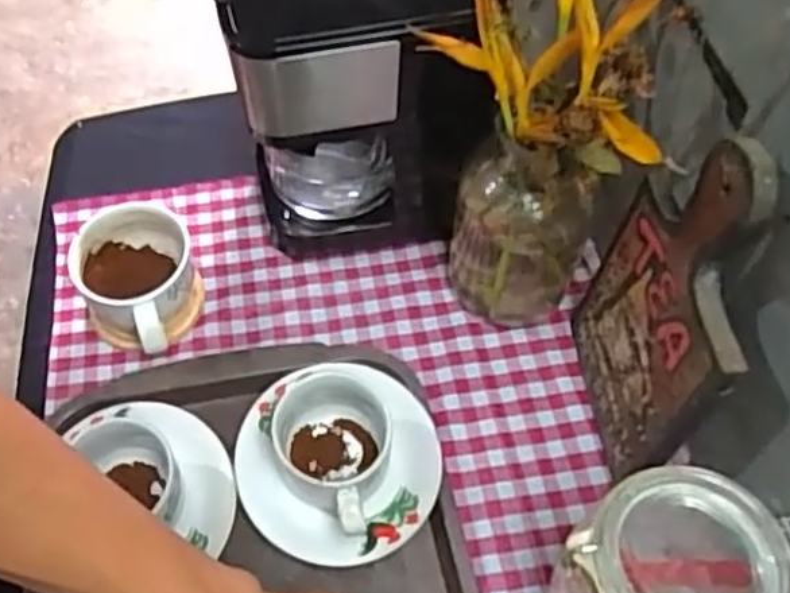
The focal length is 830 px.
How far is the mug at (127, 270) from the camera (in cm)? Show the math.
Opposite edges: (148, 202), (148, 355)
True size ~ 12.7 cm
Size in pixels = 355 - 202 = 153 px
Distance from the camera = focal length * true size / size in pixels = 830 * 12.7 / 153 = 68.9 cm
